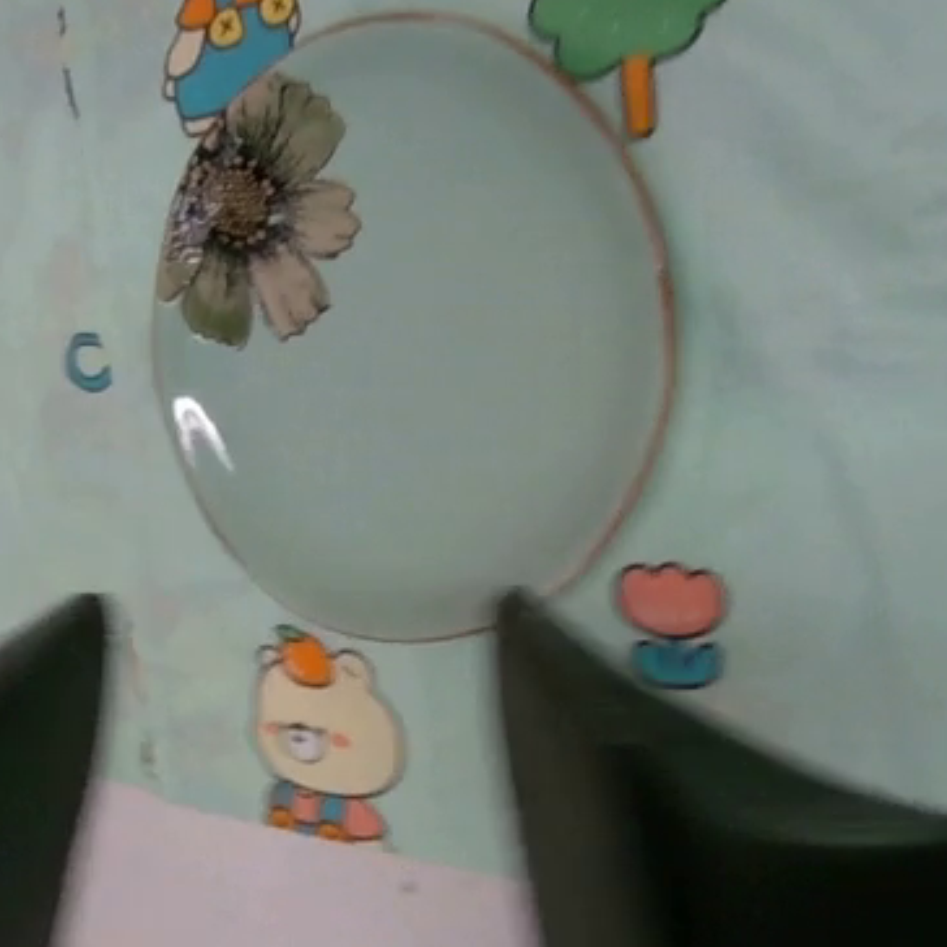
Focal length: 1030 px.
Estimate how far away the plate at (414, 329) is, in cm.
34.1
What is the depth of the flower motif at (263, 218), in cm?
36.9
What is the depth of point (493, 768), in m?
0.350
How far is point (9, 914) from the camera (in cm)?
9.9
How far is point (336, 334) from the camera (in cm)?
35.8
